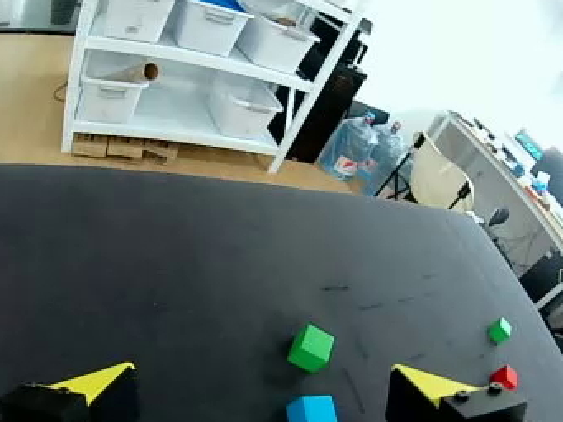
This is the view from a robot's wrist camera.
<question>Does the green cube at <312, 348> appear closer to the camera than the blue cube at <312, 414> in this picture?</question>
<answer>No.</answer>
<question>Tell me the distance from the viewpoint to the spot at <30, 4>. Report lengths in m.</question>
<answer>Its depth is about 2.05 metres.</answer>
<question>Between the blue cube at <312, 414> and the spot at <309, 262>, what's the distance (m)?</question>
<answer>About 0.21 metres apart.</answer>
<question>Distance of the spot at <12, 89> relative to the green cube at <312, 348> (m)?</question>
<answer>Straight line: 2.16 metres.</answer>
